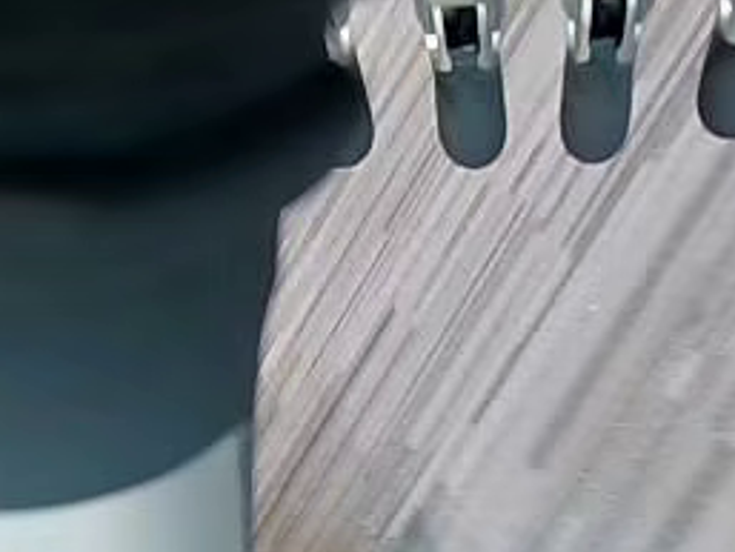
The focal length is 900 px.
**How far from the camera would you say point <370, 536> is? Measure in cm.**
approximately 104.8 cm

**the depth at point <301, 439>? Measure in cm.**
approximately 122.5 cm

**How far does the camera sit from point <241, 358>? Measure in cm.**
approximately 6.1 cm

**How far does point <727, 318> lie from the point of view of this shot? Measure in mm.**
approximately 777 mm

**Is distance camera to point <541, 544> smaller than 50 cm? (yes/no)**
no

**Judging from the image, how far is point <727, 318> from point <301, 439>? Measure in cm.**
approximately 63.2 cm

